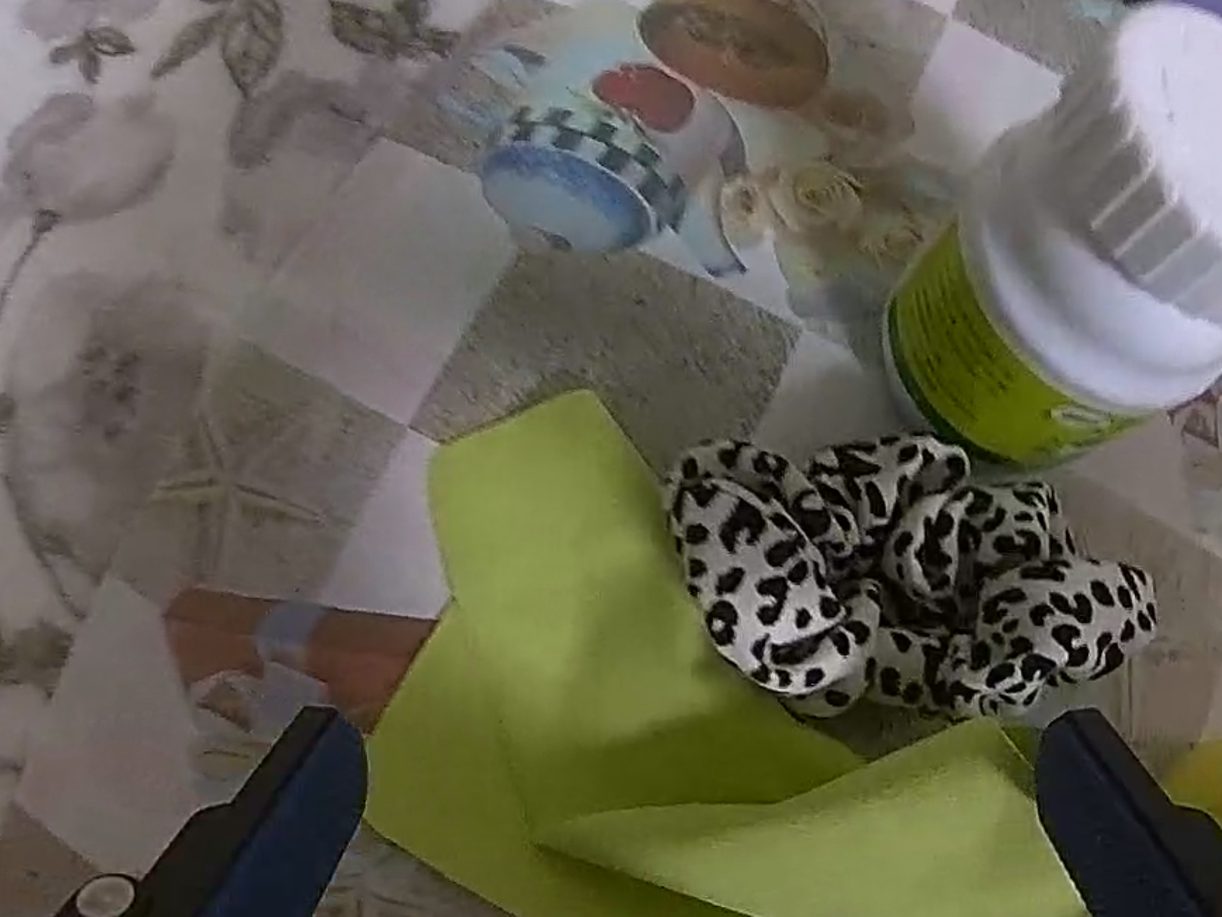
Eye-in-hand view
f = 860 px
The true width of the leopard-print scrunchie is 5.3 centimeters.
The direct distance between the white-capped bottle at column 1108, row 245 and the leopard-print scrunchie at column 897, row 590 works out to 7.7 centimeters.
In camera coordinates, the white-capped bottle has a depth of 10.8 centimeters.
